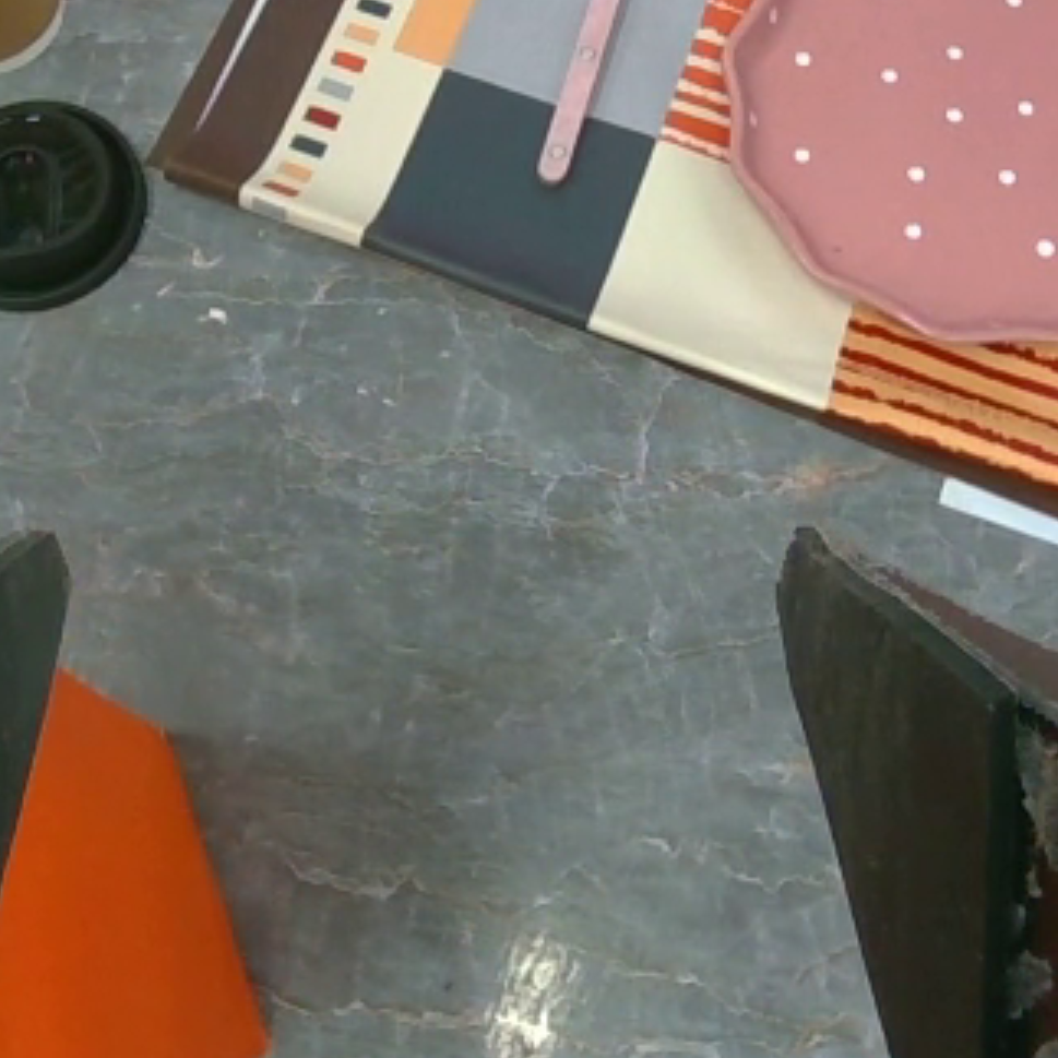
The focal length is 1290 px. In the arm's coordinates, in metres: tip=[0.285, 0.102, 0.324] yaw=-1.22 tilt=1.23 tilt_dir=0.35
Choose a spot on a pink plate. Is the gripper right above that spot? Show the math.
Pink plate: pixel (977, 109)
Where the gripper would land: (442, 763)
Error right in the picture ≈ 0.217 m
Error up in the picture ≈ 0.246 m
Picture right, in the arm's axes = (cos(yaw), sin(yaw)) = (cos(-1.22), sin(-1.22)) = (0.344, -0.939)
Picture up, in the arm's axes = (-sin(yaw), cos(yaw)) = (0.939, 0.344)
Move = error right * picture right + error up * picture up = 0.217 * (0.344, -0.939) + 0.246 * (0.939, 0.344) = (0.306, -0.119) m
Target = tip + move = (0.285, 0.102) + (0.306, -0.119) = (0.591, -0.017) m
Length of the move = sqrt(0.306^2 + (-0.119)^2) = 0.328 m
Lined up (within 0.02 m)? 0.328 >= 0.02, so no
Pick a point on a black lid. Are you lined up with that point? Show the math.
Black lid: pixel (37, 198)
Where the gripper would land: (442, 763)
Error right in the picture ≈ -0.154 m
Error up in the picture ≈ 0.211 m
Picture right, in the arm's axes = (cos(yaw), sin(yaw)) = (cos(-1.22), sin(-1.22)) = (0.344, -0.939)
Picture up, in the arm's axes = (-sin(yaw), cos(yaw)) = (0.939, 0.344)
Move = error right * picture right + error up * picture up = -0.154 * (0.344, -0.939) + 0.211 * (0.939, 0.344) = (0.145, 0.217) m
Target = tip + move = (0.285, 0.102) + (0.145, 0.217) = (0.430, 0.319) m
Length of the move = sqrt(0.145^2 + 0.217^2) = 0.261 m
Lined up (within 0.02 m)? 0.261 >= 0.02, so no
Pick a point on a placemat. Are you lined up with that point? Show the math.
Placemat: pixel (381, 103)
Where the gripper would land: (442, 763)
Error right in the picture ≈ -0.022 m
Error up in the picture ≈ 0.258 m
Picture right, in the arm's axes = (cos(yaw), sin(yaw)) = (cos(-1.22), sin(-1.22)) = (0.344, -0.939)
Picture up, in the arm's axes = (-sin(yaw), cos(yaw)) = (0.939, 0.344)
Move = error right * picture right + error up * picture up = -0.022 * (0.344, -0.939) + 0.258 * (0.939, 0.344) = (0.235, 0.109) m
Target = tip + move = (0.285, 0.102) + (0.235, 0.109) = (0.520, 0.211) m
Length of the move = sqrt(0.235^2 + 0.109^2) = 0.259 m
Lined up (within 0.02 m)? 0.259 >= 0.02, so no
